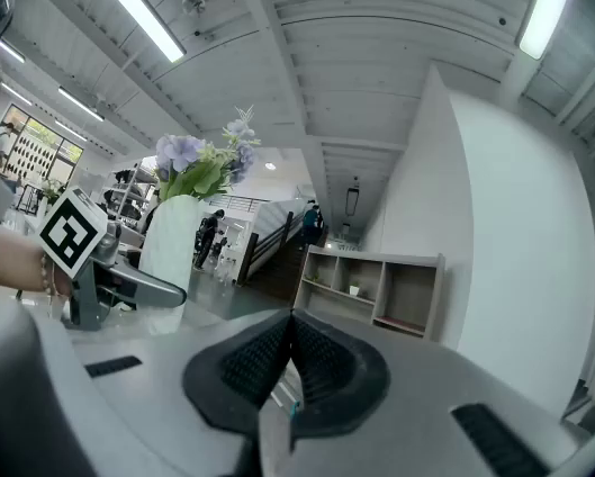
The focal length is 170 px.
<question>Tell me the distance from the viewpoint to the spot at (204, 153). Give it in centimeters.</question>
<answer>18.8 centimeters.</answer>
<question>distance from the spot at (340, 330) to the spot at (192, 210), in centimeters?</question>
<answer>21.7 centimeters.</answer>
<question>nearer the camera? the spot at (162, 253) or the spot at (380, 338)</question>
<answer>The spot at (380, 338).</answer>
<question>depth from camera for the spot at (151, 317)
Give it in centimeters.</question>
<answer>15.3 centimeters.</answer>
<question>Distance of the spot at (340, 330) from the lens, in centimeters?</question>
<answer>8.1 centimeters.</answer>
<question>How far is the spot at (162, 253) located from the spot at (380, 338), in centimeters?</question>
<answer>22.8 centimeters.</answer>
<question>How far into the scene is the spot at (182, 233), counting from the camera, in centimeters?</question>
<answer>19.0 centimeters.</answer>
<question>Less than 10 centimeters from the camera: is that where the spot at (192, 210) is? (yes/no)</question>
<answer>No.</answer>
